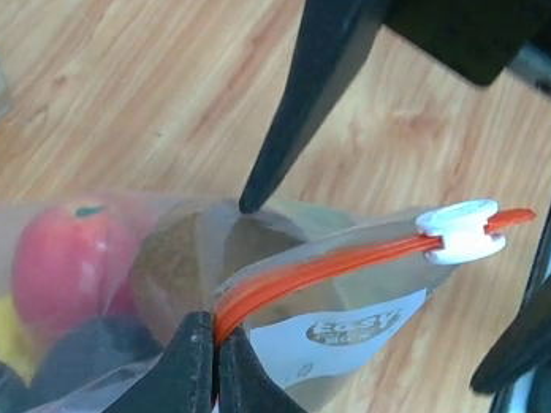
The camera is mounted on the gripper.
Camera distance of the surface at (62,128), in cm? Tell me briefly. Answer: 44.0 centimeters, roughly.
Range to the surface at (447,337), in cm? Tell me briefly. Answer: It's roughly 41.0 centimeters from the lens.
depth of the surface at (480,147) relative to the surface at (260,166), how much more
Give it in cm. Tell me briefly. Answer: By about 31.9 centimeters.
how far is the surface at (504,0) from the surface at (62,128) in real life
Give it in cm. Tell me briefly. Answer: About 34.4 centimeters apart.
